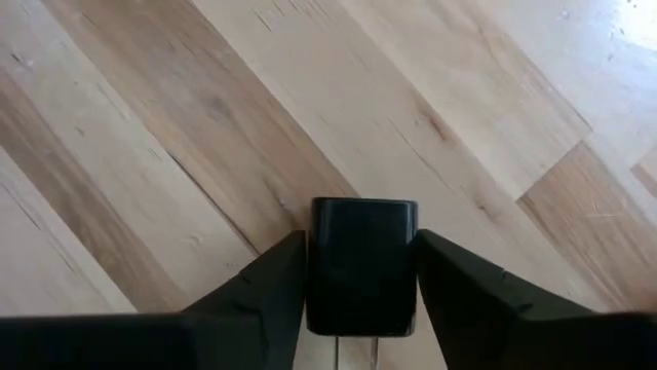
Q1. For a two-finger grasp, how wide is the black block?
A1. 3.2 cm

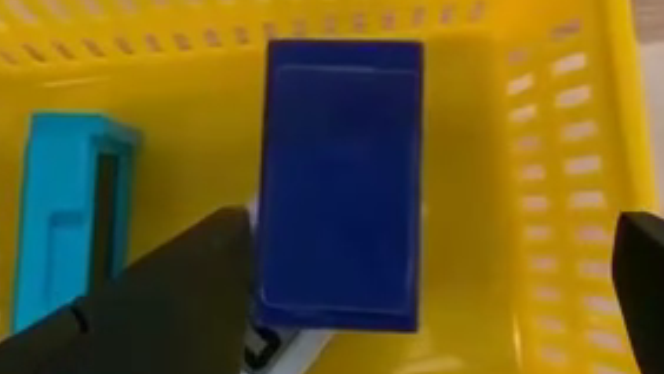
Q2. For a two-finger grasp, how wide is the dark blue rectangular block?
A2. 3.2 cm

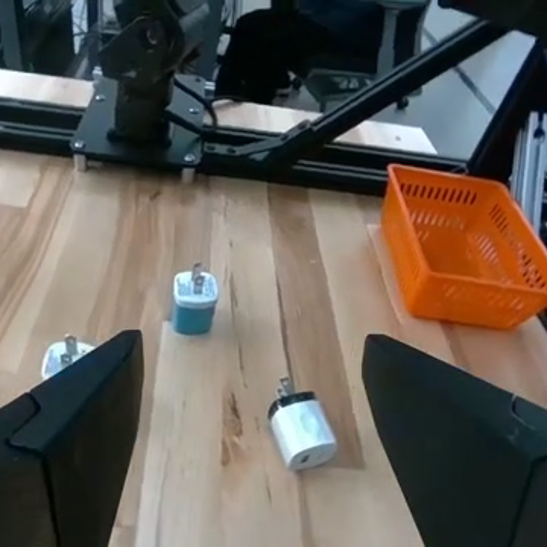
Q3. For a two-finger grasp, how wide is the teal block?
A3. 3.0 cm

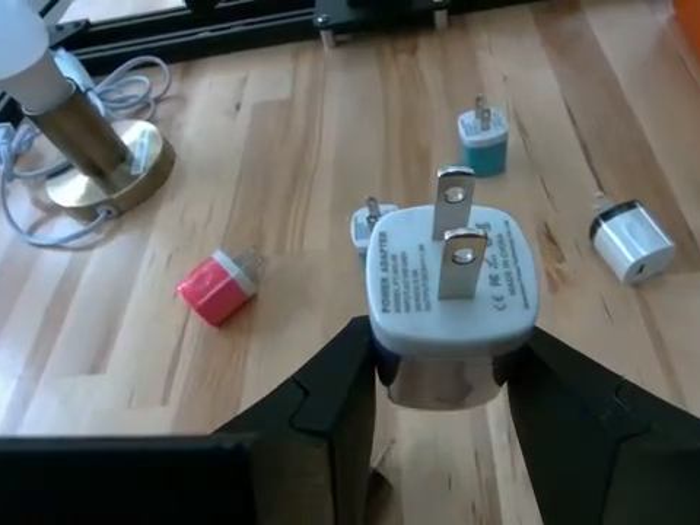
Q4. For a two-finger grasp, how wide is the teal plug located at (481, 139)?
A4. 3.0 cm

